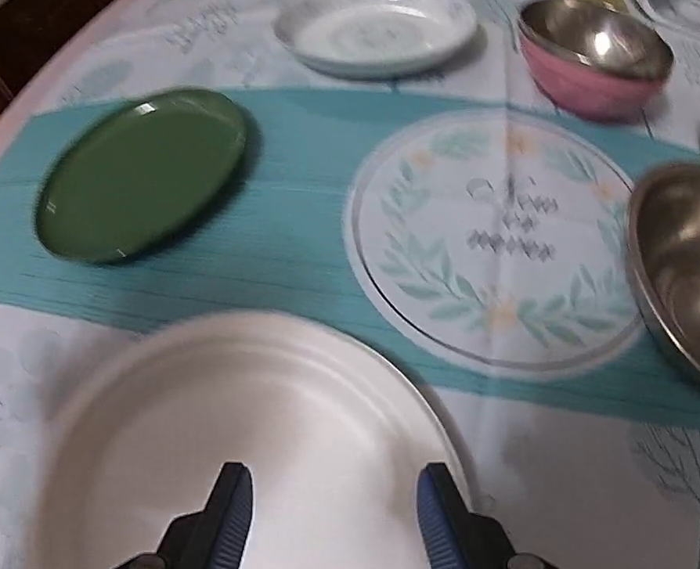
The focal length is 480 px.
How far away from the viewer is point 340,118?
0.34 meters

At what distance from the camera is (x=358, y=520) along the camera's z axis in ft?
0.65

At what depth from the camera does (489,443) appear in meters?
0.21

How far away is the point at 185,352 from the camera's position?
23.6cm

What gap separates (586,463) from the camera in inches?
7.87

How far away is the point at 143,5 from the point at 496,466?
0.69 meters

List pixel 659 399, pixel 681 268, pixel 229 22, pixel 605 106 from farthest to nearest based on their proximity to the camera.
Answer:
1. pixel 229 22
2. pixel 605 106
3. pixel 681 268
4. pixel 659 399

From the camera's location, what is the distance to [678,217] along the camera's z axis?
23.8 centimetres

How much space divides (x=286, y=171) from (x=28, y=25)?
1.38 metres

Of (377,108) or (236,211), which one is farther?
(377,108)

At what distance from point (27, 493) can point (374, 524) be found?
206 mm

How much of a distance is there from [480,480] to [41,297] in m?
0.31

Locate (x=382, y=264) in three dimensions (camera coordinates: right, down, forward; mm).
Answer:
(18, -11, 270)

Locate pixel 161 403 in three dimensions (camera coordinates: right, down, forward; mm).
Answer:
(-100, 61, 234)

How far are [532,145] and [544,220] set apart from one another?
6.8cm

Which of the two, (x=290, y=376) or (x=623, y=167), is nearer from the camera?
(x=290, y=376)

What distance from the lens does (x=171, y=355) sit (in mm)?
236

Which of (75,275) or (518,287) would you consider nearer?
(518,287)

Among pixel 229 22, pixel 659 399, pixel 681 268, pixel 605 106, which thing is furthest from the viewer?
pixel 229 22

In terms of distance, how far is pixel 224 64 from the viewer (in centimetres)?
40.9

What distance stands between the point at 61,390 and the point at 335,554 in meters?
0.19

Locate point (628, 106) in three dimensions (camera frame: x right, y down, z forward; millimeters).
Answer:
(199, -135, 288)

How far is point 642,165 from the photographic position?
11.67 inches
